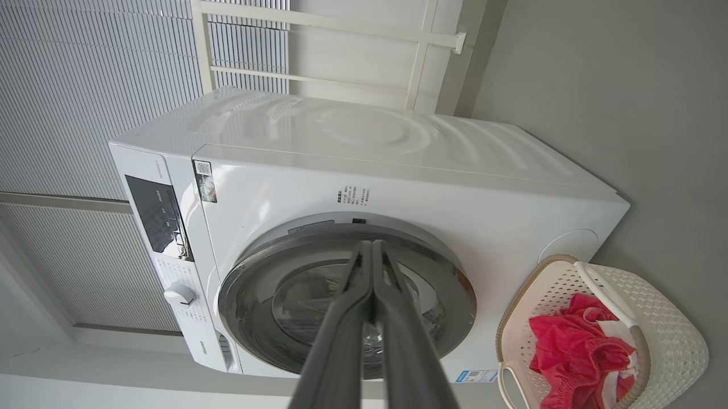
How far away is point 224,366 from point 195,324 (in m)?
0.145

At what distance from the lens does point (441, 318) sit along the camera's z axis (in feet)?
1.720

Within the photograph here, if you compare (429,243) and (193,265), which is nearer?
(429,243)

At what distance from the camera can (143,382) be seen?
1.702 metres

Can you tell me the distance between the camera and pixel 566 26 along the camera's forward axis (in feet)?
1.975

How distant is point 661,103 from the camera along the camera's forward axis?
39.5cm

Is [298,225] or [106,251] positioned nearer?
[298,225]

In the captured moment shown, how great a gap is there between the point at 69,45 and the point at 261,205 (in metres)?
1.343

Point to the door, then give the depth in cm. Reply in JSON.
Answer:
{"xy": [307, 303], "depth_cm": 56.0}

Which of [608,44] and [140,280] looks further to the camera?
[140,280]

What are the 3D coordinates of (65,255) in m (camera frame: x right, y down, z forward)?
(-1.758, 0.315, 1.601)

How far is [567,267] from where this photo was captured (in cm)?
44.0

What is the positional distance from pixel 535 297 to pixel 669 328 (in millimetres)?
194

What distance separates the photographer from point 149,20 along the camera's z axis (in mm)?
1024

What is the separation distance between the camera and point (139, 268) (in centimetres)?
167.5

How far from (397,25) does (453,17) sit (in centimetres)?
21.7

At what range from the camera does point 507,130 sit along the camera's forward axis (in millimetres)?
694

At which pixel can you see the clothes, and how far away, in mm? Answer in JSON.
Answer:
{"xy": [569, 347], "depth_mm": 422}

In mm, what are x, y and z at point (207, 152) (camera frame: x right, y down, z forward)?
(-223, -73, 405)

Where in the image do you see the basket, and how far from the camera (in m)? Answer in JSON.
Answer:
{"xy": [671, 329], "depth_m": 0.315}
